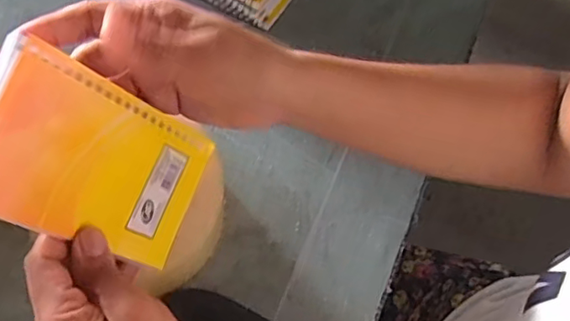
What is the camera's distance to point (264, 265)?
0.413 metres

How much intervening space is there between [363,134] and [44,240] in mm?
187

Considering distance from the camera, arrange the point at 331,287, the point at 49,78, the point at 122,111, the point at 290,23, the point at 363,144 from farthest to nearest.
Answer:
the point at 290,23, the point at 331,287, the point at 363,144, the point at 122,111, the point at 49,78

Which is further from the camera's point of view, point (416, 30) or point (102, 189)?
point (416, 30)

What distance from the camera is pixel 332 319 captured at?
0.398 m

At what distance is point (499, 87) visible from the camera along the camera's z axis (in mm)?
376

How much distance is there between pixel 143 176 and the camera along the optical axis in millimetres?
313

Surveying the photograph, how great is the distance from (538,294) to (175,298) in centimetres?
20.8

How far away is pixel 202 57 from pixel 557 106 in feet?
0.773

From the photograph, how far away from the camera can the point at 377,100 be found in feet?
1.103

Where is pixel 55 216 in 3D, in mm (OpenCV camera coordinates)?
(-113, 27, 276)

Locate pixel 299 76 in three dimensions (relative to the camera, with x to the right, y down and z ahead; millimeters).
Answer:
(7, -43, 305)

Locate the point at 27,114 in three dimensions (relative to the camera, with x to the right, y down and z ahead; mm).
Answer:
(-117, -21, 257)

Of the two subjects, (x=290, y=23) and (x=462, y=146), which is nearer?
(x=462, y=146)

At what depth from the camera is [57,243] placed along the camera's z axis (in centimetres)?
28.2

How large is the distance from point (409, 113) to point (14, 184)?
22.1cm

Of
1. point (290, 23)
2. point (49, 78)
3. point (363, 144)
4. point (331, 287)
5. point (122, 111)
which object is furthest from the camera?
point (290, 23)

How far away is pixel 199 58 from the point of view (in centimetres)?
26.9

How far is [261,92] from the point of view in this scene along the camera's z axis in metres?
0.301

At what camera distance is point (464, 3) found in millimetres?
553

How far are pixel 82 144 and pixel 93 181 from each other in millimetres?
21

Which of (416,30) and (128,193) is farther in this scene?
(416,30)

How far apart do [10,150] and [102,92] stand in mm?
52
